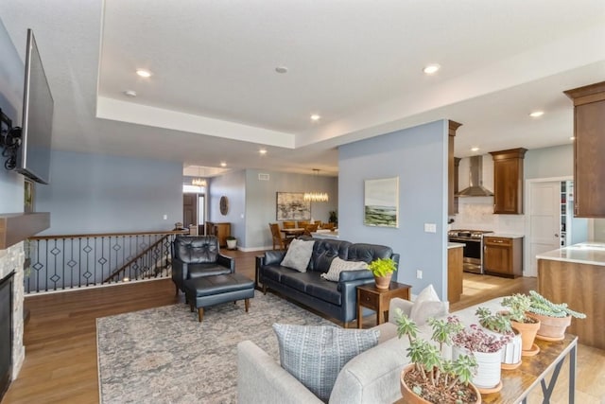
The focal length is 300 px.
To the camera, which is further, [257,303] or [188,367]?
[257,303]

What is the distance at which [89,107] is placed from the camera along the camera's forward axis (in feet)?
12.3

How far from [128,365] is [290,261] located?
2459 millimetres

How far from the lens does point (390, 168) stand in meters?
4.85

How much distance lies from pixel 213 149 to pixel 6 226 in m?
4.82

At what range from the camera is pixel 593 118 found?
3.00m

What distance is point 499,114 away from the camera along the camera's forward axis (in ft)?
13.1

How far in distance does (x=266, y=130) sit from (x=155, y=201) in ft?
12.4

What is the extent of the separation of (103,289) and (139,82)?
11.9 feet

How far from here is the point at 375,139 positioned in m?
5.11

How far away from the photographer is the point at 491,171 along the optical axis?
693 centimetres

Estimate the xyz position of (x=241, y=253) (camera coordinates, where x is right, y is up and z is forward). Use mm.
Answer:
(-1856, -1554, 9250)

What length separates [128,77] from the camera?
342cm

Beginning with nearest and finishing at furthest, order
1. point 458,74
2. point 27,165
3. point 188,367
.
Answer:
point 27,165 < point 188,367 < point 458,74

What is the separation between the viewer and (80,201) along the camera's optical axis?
6723 millimetres

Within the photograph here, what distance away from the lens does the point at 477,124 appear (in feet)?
14.6

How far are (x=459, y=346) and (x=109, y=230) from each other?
774 cm

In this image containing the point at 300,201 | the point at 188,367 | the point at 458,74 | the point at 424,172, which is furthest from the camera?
the point at 300,201

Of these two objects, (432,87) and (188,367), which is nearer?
(188,367)

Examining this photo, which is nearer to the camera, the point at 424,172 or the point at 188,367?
the point at 188,367

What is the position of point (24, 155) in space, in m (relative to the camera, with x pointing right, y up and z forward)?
(-1.63, 0.27, 1.78)

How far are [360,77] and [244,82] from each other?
1350 millimetres

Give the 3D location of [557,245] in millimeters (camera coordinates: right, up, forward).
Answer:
(5033, -859, 6004)
